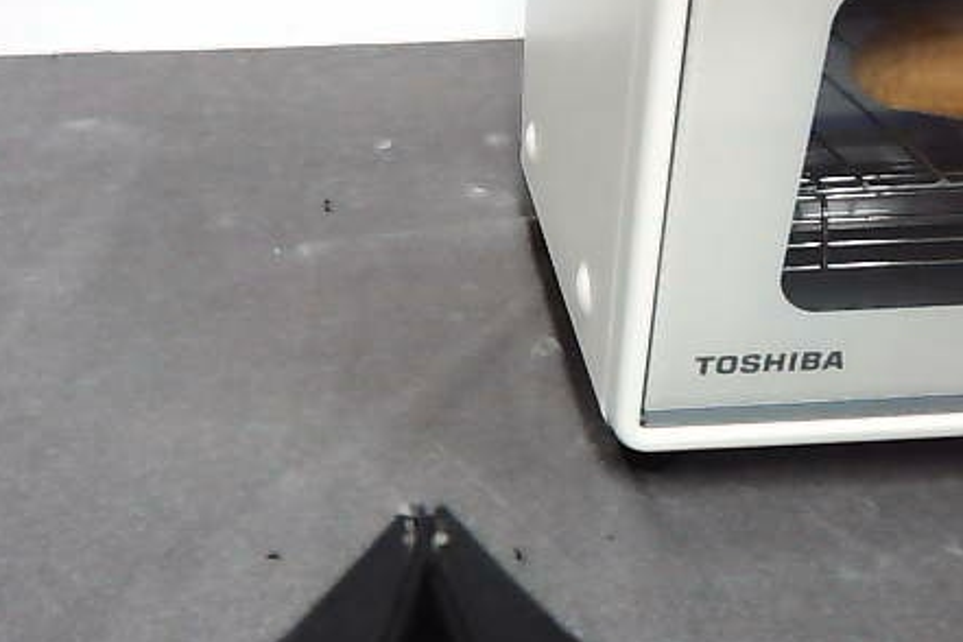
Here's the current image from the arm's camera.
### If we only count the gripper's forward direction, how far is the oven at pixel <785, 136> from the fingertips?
The along-axis distance from the fingertips to the oven at pixel <785, 136> works out to 0.134 metres.

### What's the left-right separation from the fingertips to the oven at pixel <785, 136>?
The left/right gap between the gripper fingers and the oven at pixel <785, 136> measures 0.085 metres to the right.

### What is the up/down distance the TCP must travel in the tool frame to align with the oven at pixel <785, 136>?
The up/down offset of the oven at pixel <785, 136> from the tool axis, in the tool frame, is 0.033 metres up.

